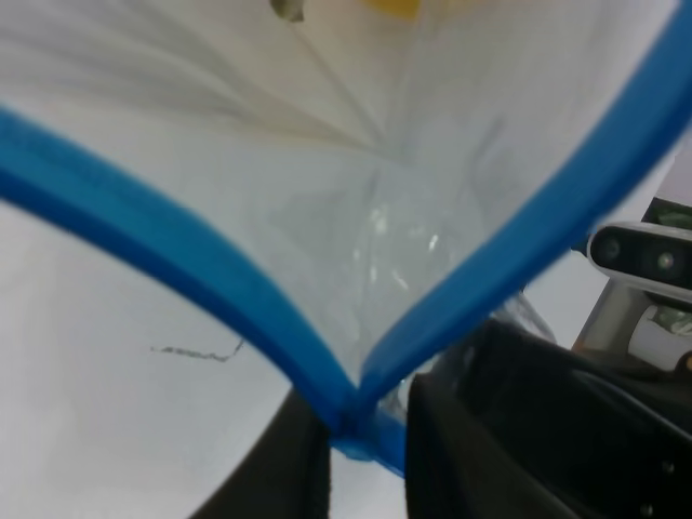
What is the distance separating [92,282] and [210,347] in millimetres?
48

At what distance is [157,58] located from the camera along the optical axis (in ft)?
0.564

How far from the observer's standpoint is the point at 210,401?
21.9cm

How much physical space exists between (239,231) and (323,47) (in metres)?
0.065

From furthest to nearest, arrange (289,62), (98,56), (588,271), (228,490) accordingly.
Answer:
1. (588,271)
2. (289,62)
3. (98,56)
4. (228,490)

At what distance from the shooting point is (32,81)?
152 millimetres

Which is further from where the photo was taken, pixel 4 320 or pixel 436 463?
pixel 4 320

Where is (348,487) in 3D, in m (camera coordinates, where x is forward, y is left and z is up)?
(0.296, 0.001, -0.100)

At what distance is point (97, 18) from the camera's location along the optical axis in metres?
0.159

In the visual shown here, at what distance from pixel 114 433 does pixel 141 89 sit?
0.326ft

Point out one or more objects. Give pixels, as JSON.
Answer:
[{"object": "zipper strip", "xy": [248, 313]}]

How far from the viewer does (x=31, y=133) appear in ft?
0.510

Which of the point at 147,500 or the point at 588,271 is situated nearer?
the point at 147,500

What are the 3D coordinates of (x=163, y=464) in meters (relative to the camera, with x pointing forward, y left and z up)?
(0.212, 0.060, -0.065)

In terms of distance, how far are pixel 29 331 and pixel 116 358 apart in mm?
27

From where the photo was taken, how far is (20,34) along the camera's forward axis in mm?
147

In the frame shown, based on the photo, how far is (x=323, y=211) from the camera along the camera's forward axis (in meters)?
0.226

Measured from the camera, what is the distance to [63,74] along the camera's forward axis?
0.156 metres
